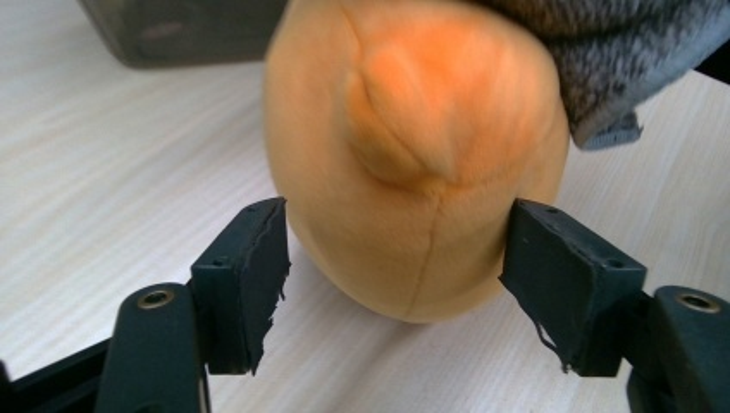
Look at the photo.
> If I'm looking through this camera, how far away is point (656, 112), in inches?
11.8 in
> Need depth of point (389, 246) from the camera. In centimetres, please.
11.3 cm
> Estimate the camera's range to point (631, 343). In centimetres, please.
7.0 cm
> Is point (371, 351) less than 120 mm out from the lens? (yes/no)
No
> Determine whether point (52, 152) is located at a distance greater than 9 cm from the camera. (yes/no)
Yes
